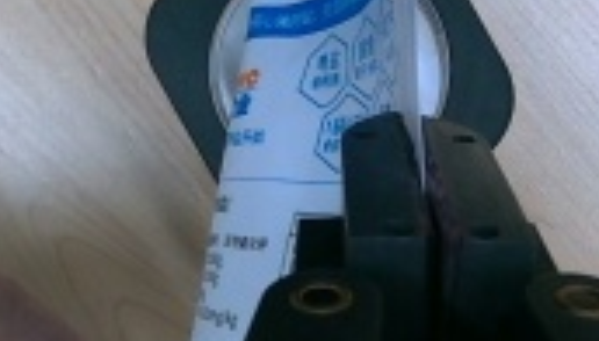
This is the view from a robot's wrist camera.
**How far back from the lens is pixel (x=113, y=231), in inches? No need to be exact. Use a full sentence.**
Pixel (x=113, y=231) appears at a camera distance of 10 in.

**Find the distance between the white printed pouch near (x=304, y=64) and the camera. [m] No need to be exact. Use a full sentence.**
Relative to the camera, the white printed pouch near (x=304, y=64) sits at a depth of 0.14 m.

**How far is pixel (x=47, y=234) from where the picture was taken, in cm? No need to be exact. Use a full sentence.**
Measured from the camera, pixel (x=47, y=234) is 27 cm away.

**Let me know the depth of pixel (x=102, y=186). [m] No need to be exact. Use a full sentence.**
Pixel (x=102, y=186) has a depth from the camera of 0.26 m.

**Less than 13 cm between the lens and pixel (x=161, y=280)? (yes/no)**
No

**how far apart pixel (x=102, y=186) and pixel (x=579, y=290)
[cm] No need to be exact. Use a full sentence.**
The actual distance between pixel (x=102, y=186) and pixel (x=579, y=290) is close to 21 cm.

